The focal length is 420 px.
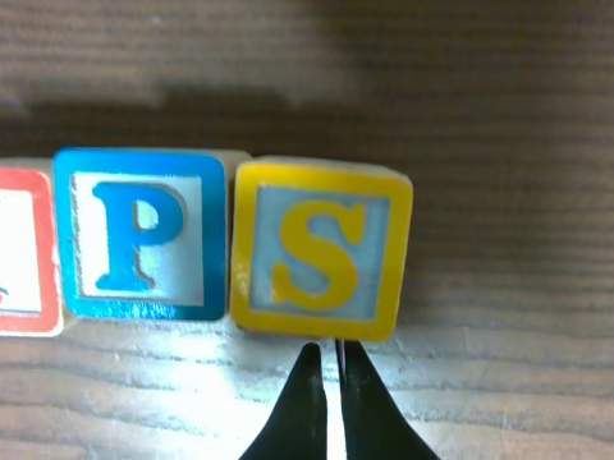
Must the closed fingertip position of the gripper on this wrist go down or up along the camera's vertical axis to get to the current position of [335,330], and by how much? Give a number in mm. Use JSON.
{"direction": "up", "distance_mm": 17}

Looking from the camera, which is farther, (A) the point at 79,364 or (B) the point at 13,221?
(A) the point at 79,364

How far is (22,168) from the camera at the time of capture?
2.82 inches

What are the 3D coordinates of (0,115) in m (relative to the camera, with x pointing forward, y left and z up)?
(0.100, 0.073, 0.027)

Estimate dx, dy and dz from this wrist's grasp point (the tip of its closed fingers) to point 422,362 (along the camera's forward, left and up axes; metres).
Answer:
(0.012, -0.027, 0.000)

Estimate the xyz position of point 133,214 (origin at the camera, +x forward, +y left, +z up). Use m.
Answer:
(0.072, 0.030, 0.003)

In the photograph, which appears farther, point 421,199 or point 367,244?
point 421,199

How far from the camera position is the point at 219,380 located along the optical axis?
11.1 centimetres

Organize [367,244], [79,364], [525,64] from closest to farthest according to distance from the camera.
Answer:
1. [367,244]
2. [525,64]
3. [79,364]

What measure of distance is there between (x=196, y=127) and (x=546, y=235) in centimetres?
8.8

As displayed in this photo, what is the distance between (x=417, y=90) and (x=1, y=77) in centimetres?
9.7

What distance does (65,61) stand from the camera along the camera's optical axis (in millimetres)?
97

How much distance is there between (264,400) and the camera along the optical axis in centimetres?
11.1

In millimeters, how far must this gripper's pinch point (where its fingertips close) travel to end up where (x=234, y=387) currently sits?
29

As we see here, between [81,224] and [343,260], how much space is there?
4.6cm

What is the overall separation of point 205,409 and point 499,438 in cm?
8.0

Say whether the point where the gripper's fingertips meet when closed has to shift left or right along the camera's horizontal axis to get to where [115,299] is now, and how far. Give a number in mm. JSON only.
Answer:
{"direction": "left", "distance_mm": 37}

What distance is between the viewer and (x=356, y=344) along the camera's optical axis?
8.9 centimetres

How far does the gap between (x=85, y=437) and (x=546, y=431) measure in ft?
0.415

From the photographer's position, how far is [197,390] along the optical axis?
0.112 meters

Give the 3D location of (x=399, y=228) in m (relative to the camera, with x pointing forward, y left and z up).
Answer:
(0.070, -0.016, 0.000)

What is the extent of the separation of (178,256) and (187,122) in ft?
0.130

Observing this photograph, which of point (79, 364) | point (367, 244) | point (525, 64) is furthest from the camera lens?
point (79, 364)

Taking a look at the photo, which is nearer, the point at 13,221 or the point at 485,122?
the point at 13,221

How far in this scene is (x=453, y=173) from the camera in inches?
3.81

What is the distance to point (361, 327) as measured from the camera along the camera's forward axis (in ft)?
0.241

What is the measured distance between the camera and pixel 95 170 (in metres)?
0.071
